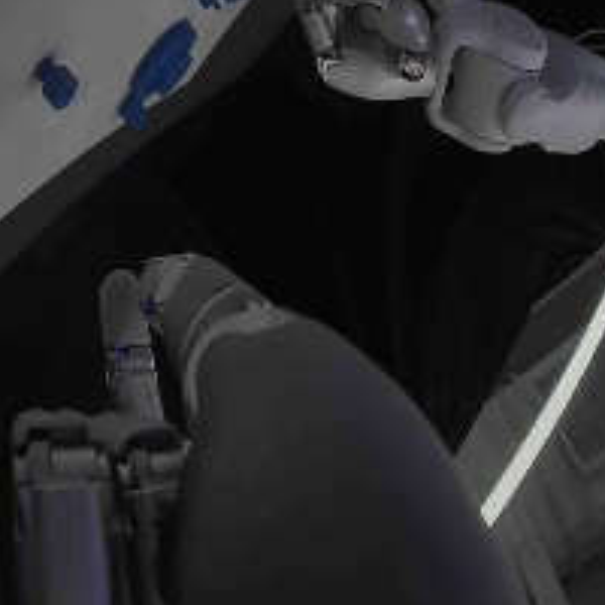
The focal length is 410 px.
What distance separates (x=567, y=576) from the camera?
1.67m

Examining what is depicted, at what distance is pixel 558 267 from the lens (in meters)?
1.28

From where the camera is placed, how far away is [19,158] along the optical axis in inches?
7.52

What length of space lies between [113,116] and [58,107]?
183 mm

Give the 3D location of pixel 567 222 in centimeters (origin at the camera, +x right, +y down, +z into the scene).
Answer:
(86.1, -22.5, 119.3)

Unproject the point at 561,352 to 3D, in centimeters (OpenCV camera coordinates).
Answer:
(167.5, 20.6, 237.3)

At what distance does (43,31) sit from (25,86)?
23mm

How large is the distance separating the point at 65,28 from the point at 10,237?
21.3cm

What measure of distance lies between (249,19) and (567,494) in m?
2.20

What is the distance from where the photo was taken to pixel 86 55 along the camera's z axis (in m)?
0.15

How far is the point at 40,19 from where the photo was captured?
0.344 ft

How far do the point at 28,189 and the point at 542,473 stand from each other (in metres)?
2.32

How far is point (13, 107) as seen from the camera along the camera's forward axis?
0.13 m

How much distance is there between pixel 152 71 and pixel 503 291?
1.19m

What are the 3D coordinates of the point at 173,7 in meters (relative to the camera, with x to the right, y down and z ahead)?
(-0.078, -0.160, 0.238)

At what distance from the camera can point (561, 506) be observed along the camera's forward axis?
5.845 feet

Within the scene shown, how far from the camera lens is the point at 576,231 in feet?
3.98

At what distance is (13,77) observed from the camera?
0.11 metres
